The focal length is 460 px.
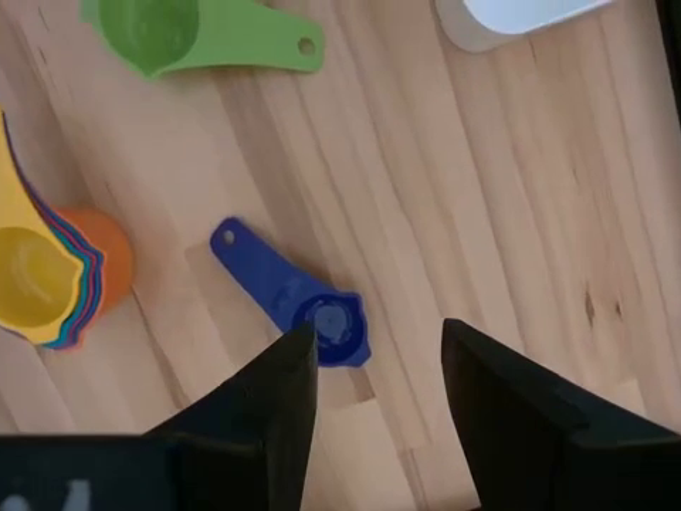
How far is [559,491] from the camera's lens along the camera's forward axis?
0.061 meters

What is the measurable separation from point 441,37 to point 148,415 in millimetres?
340

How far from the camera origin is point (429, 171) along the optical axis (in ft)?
1.005

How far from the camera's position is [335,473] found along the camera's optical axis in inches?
14.00

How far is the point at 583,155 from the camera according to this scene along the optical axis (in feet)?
0.987

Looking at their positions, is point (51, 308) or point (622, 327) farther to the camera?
point (622, 327)

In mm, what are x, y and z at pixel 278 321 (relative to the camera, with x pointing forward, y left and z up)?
(309, 41, -44)

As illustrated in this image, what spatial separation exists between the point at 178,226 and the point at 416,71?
0.624ft

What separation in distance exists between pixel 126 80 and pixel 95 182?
0.237 feet

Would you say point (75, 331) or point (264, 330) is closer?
point (75, 331)

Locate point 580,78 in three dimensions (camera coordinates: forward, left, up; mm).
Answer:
(291, -153, 112)

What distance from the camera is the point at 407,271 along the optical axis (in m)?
0.321

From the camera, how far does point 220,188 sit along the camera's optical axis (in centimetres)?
31.3

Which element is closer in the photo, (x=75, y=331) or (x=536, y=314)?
(x=75, y=331)

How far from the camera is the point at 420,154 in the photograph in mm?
304

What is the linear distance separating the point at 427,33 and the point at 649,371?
0.283m

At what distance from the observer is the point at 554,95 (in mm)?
294
